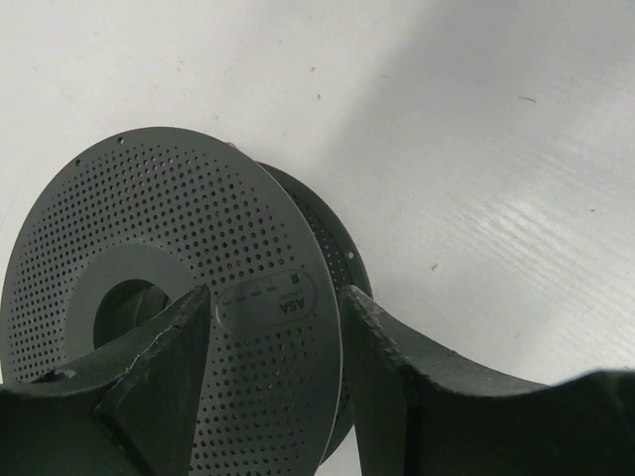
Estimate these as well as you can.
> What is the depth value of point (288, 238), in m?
Depth: 0.168 m.
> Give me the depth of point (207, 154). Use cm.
Roughly 18.4 cm from the viewpoint.
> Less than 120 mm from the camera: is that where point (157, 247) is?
no
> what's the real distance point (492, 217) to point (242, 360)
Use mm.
My estimate is 133 mm.
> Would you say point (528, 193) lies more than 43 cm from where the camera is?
no
